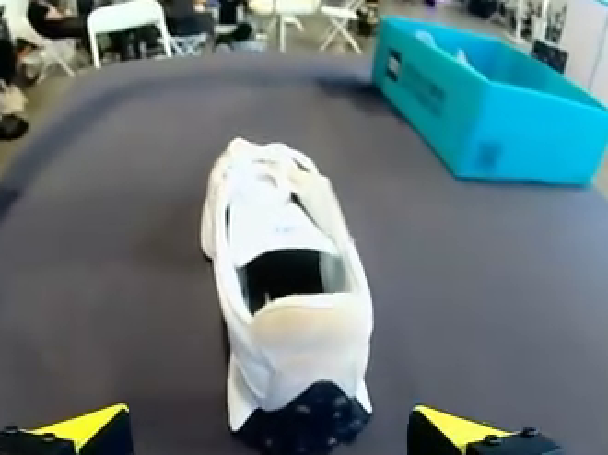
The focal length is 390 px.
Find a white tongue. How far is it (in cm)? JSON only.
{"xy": [266, 225], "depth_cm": 24.1}
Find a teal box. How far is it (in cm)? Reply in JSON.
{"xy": [502, 118], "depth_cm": 39.3}
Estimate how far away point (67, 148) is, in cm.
50.3
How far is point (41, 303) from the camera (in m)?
0.309
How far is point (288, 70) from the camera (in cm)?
72.5
